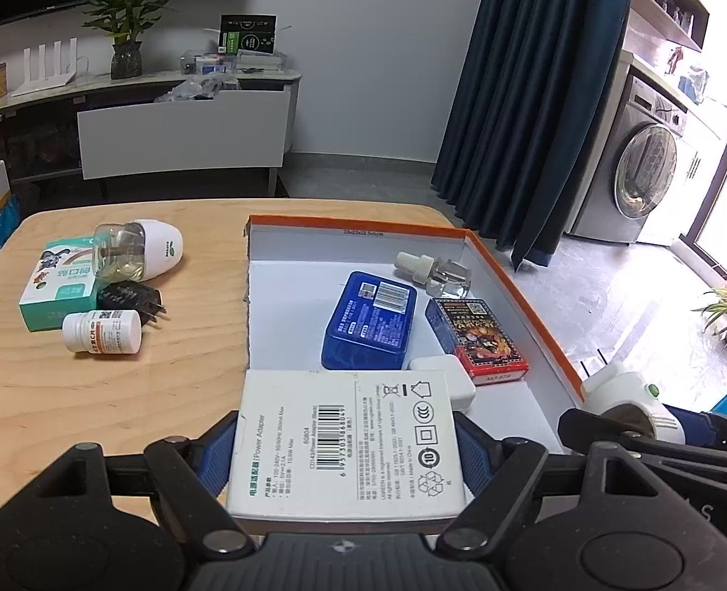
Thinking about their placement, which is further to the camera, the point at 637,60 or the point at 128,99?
the point at 637,60

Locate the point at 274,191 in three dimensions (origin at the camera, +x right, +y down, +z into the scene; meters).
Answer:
(-0.295, -0.350, 1.316)

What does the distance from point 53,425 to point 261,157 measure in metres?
1.03

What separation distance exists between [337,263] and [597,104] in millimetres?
998

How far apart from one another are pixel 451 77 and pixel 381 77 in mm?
306

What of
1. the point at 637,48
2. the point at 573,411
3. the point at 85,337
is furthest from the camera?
the point at 637,48

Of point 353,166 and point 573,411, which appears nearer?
point 573,411

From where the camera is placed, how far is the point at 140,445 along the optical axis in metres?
0.21

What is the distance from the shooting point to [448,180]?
1.61 metres

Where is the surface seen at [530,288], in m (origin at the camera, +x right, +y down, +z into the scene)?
(0.533, -0.028, 1.224)

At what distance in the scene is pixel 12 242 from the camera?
347 mm

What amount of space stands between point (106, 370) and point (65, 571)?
25.1 cm

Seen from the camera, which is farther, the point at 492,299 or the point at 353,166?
the point at 353,166

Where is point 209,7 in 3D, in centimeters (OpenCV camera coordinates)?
(-52.4, -103.4, 109.9)

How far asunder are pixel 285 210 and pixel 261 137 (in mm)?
704

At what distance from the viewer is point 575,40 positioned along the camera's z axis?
3.062ft

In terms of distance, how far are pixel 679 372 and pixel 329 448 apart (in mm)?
1481

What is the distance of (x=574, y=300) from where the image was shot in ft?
4.04

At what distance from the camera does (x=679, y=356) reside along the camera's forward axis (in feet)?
3.78

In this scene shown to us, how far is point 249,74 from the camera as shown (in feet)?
3.48

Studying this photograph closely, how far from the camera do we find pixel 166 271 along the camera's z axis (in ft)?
1.11

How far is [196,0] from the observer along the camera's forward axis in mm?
1064

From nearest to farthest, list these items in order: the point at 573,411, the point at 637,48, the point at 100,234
1. the point at 573,411
2. the point at 100,234
3. the point at 637,48
